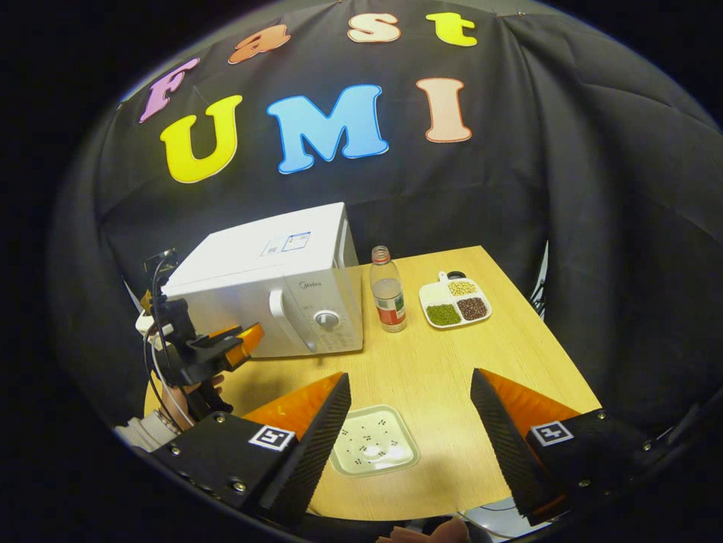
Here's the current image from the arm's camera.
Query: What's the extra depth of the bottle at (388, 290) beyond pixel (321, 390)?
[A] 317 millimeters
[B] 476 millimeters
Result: [A]
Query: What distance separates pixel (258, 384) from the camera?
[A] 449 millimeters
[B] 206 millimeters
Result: [A]
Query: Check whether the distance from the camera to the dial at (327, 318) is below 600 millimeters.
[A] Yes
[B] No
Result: [A]
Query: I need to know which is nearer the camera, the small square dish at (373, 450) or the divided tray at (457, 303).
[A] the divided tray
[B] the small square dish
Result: [B]
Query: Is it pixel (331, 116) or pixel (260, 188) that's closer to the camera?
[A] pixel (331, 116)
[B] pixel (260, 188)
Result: [A]
